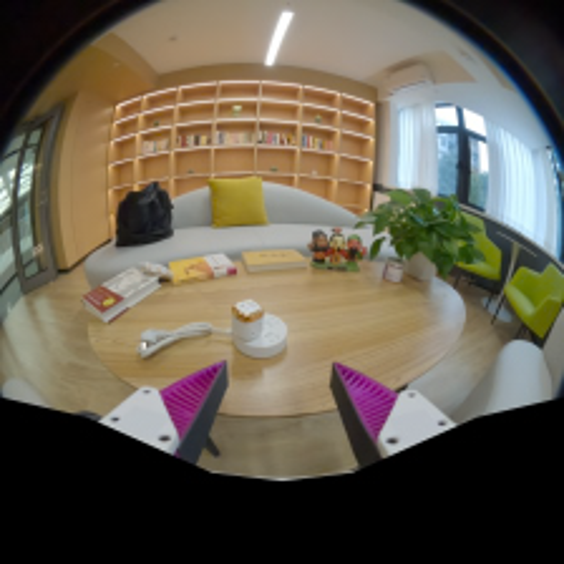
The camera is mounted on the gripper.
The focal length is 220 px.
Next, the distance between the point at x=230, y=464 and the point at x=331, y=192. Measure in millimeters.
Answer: 3233 mm.
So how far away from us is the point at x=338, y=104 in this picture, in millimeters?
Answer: 2275 mm.
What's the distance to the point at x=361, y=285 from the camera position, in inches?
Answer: 25.4 in.
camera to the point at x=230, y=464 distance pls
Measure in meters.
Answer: 0.500 m.
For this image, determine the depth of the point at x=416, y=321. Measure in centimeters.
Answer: 48.2 cm.
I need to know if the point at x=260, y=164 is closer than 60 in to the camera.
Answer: No.
